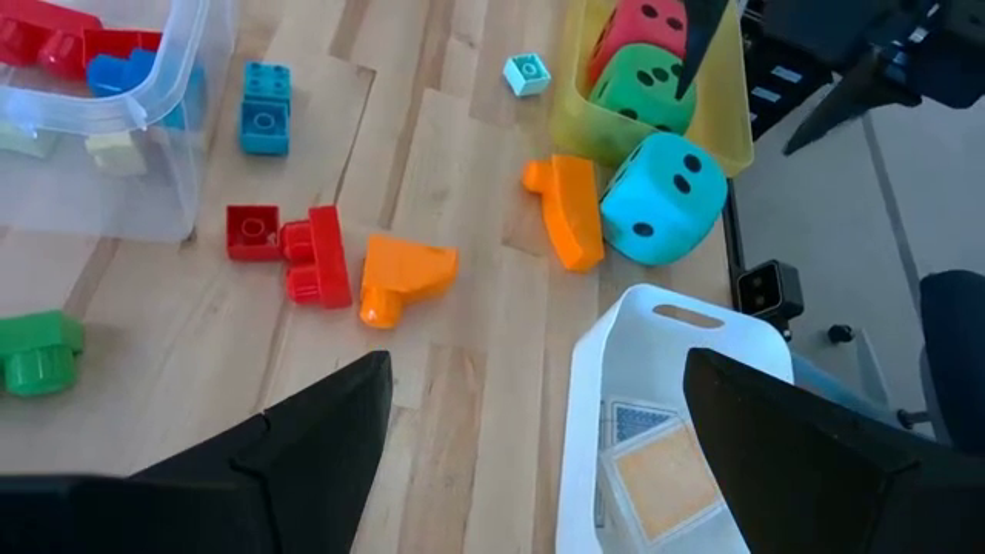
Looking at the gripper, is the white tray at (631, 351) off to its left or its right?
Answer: right
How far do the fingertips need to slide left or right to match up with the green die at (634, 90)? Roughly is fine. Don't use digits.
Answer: right: four inches
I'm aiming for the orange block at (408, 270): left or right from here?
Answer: left
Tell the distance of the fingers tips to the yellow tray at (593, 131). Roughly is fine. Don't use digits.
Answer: fourteen inches
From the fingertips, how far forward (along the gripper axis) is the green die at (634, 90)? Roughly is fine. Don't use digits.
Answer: fourteen inches
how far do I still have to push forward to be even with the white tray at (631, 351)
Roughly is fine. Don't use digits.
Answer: ten inches
